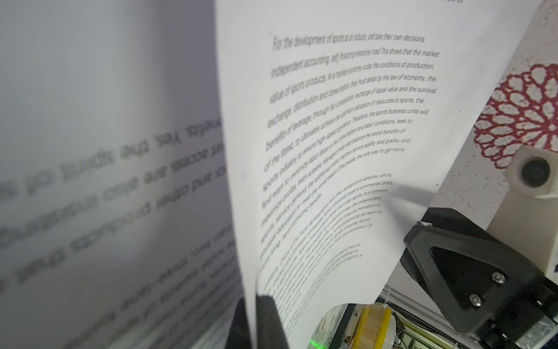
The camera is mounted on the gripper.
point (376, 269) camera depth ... 9.2 in.
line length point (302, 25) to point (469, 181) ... 21.0 in.
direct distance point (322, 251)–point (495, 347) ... 5.6 in.
